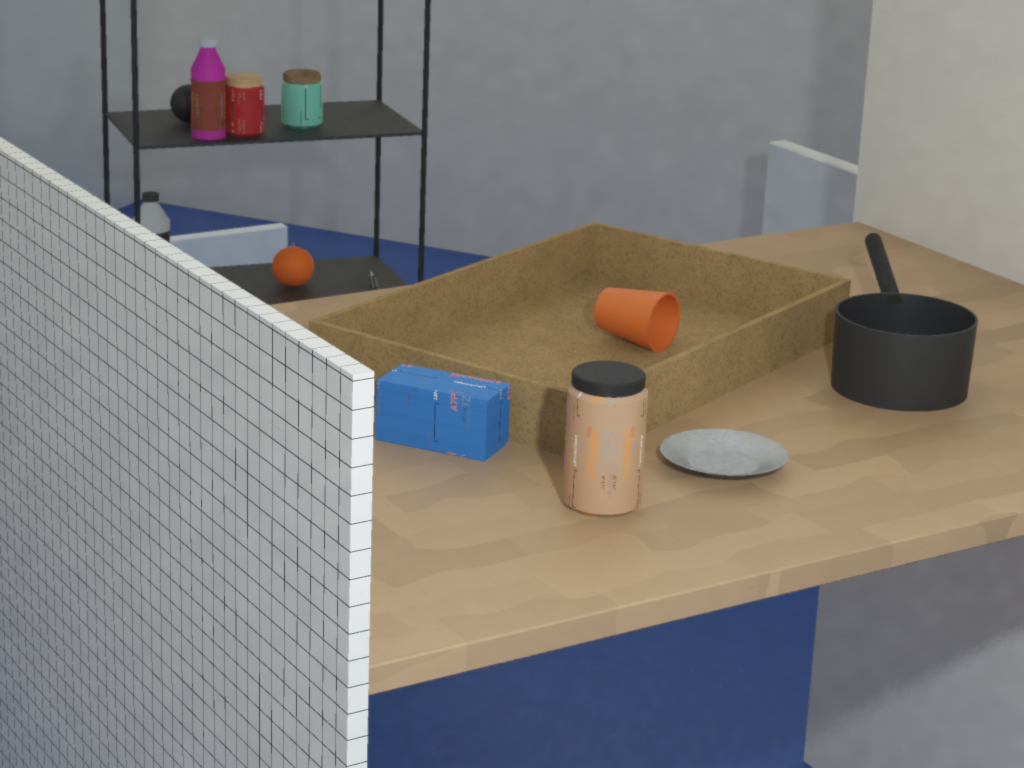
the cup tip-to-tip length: 0.1 meters.
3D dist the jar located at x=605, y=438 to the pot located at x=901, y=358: 0.5 meters.
